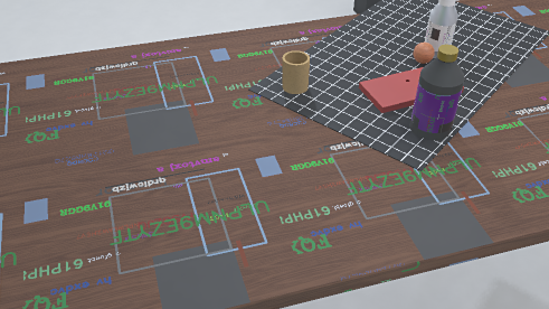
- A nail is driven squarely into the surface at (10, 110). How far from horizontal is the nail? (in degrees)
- 90°
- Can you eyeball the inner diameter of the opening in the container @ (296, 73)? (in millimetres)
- 40 millimeters
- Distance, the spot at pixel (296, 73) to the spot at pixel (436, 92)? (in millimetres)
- 251 millimeters
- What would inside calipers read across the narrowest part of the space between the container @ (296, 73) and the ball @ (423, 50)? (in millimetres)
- 221 millimeters
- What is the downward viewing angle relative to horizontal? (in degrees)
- 40°
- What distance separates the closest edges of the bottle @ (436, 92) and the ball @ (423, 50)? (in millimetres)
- 156 millimeters
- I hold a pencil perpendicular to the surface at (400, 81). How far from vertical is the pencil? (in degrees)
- 1°
